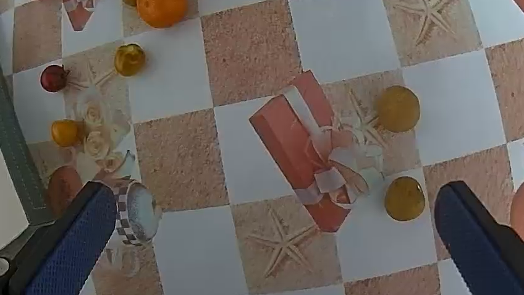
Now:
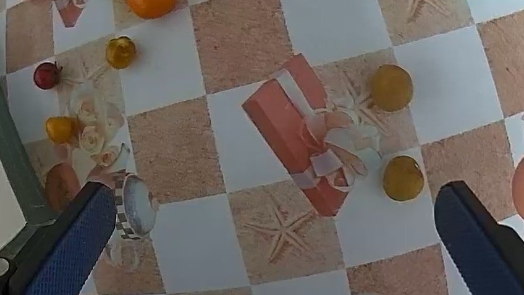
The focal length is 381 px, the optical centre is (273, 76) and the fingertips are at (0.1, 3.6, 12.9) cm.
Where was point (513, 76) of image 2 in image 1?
[517, 102]
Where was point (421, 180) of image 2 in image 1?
[422, 201]
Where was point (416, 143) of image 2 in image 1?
[419, 164]
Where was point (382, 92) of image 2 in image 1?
[388, 113]
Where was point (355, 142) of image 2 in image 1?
[359, 161]
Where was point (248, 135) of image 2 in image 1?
[253, 149]
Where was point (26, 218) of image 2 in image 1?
[29, 220]
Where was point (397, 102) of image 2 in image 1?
[403, 124]
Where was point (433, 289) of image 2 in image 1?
out of view
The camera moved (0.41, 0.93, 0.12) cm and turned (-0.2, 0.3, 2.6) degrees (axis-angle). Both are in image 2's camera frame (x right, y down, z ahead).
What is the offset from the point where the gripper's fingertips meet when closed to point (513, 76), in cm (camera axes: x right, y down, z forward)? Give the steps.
In image 1: (517, 102)
Lens distortion: too large to triangulate
Estimated depth: about 21.8 cm
Right of the camera: about 16.0 cm
Down from the camera: about 0.0 cm
From the fingertips = (right, down, depth) - fingertips = (16.0, 0.0, 21.8) - (0.1, 3.6, 12.9) = (15.9, -3.6, 8.9) cm
If I closed now, would that point be between the fingertips? no
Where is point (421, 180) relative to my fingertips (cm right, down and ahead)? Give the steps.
In image 1: (422, 201)
Lens distortion: too large to triangulate
Estimated depth: about 20.4 cm
Right of the camera: about 8.6 cm
Down from the camera: about 6.0 cm
From the fingertips = (right, down, depth) - fingertips = (8.6, 6.0, 20.4) - (0.1, 3.6, 12.9) = (8.5, 2.4, 7.5) cm
If I closed now, would that point be between the fingertips? no
